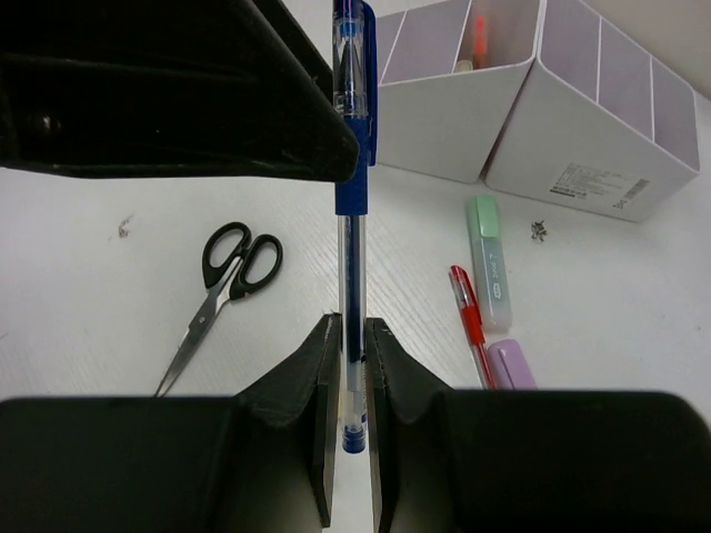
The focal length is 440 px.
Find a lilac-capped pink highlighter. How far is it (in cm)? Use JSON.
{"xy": [507, 361], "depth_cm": 31.4}
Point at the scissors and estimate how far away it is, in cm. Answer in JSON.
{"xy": [226, 280], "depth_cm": 34.7}
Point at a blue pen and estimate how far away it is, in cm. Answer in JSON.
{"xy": [353, 19], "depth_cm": 12.5}
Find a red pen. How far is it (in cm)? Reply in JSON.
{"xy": [464, 297], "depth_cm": 34.0}
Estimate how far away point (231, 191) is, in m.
0.391
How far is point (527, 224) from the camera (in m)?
0.378
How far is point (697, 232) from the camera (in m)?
0.375
